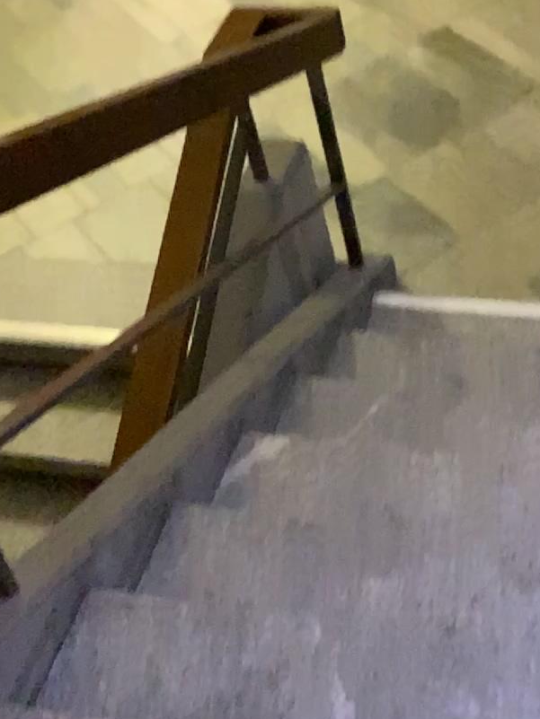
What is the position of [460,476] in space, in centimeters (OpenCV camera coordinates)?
(39, 24, 299)

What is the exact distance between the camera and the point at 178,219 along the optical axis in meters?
3.30

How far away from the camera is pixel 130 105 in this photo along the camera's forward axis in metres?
2.73

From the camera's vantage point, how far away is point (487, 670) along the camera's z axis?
7.74ft

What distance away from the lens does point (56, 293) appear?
472 centimetres

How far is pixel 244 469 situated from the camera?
3.13 m

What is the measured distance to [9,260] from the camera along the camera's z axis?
16.2ft

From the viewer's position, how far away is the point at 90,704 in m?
2.39

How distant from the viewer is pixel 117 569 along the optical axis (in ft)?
9.10

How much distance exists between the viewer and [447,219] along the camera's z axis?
4.42 m

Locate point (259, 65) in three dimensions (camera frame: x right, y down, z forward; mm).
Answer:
(-27, -653, 3142)

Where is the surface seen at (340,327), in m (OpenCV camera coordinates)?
(0.19, -0.09, 3.84)
